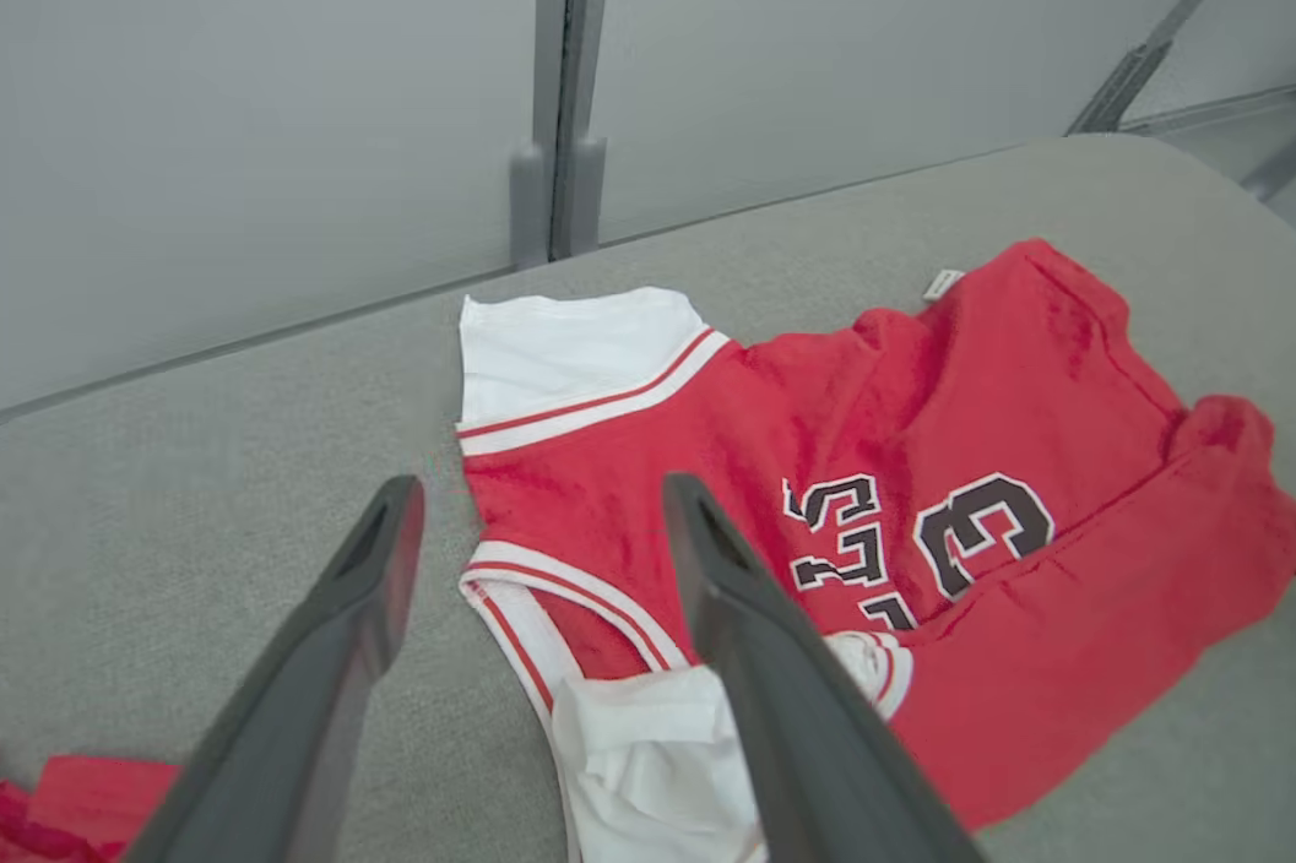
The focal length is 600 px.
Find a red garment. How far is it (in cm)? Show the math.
Position in the image: (1024, 524)
Edges: (786, 335), (1010, 814)
Size in the image = √((1010 − 786)² + (814 − 335)²) = 529 px
Physical size ≈ 22.4 cm
Distance from the camera = focal length × physical size / size in the image = 600 × 22.4 / 529 = 25.4 cm
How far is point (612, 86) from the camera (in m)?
0.613
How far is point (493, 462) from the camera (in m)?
0.286
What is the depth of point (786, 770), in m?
0.060
